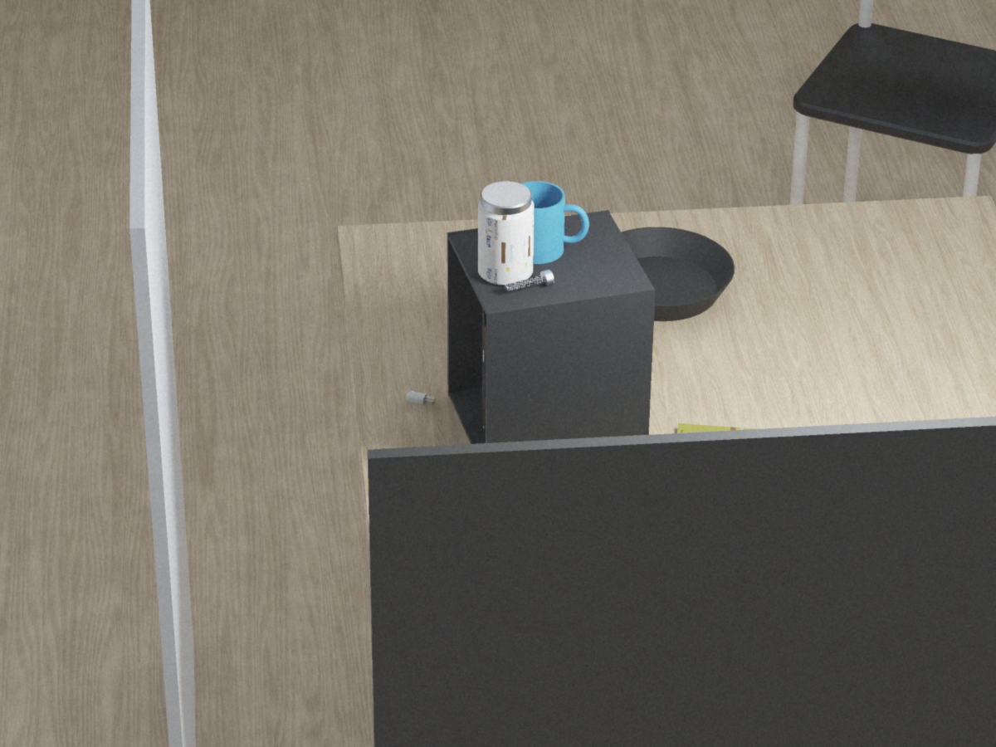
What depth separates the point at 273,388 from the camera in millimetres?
6076

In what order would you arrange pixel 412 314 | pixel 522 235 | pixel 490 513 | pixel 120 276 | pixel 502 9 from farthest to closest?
pixel 502 9 → pixel 120 276 → pixel 412 314 → pixel 522 235 → pixel 490 513

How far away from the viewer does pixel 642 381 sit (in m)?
4.277

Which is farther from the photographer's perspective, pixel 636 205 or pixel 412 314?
pixel 636 205

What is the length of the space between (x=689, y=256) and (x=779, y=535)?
0.946 m

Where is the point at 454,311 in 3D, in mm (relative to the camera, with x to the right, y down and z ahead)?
(-66, -94, 4390)

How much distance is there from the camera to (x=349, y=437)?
5931 mm

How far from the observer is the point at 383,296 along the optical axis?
4.706 metres

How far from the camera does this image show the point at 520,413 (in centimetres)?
424.9

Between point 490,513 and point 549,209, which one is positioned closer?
point 490,513

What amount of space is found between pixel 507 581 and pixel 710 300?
2.845 feet

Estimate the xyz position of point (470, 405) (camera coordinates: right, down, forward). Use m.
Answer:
(-0.043, 0.049, 4.445)

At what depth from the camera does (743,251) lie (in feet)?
15.834

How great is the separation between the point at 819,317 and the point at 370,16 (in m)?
3.027

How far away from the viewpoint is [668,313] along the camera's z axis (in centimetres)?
462.8

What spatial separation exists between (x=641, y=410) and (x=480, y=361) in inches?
11.46

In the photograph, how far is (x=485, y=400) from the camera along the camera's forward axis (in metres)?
4.317
